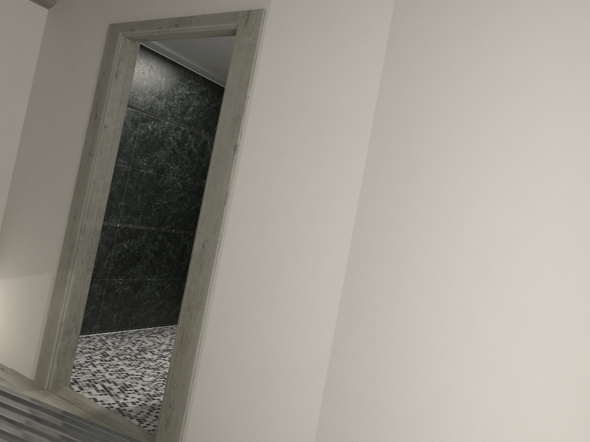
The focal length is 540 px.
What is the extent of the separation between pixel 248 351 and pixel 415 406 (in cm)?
95

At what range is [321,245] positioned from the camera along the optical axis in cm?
276

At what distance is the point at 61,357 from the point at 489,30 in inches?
134

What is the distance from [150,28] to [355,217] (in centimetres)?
203

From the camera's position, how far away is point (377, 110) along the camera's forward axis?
267cm

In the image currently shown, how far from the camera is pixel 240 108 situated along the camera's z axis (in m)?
3.08

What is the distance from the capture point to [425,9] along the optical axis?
8.41ft

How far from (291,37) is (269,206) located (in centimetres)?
92

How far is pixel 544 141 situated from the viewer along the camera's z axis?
2.12 meters

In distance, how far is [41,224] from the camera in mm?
4265

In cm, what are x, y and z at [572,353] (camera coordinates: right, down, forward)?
(105, 51, 195)

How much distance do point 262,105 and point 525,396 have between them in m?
1.96

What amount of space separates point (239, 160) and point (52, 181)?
6.12 ft

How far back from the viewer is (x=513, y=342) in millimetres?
2106

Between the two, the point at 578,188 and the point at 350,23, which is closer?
the point at 578,188

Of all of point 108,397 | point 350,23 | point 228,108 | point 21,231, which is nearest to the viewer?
point 350,23

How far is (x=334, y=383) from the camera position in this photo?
2636mm

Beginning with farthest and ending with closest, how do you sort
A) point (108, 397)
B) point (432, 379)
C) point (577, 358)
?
point (108, 397), point (432, 379), point (577, 358)

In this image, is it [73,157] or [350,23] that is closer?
[350,23]

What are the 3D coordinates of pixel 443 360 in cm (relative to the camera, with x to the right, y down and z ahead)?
(64, 60, 229)

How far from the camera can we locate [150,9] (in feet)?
12.4

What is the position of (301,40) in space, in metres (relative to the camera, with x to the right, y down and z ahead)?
(0.04, -0.97, 2.94)

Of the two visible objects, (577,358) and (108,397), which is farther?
(108,397)
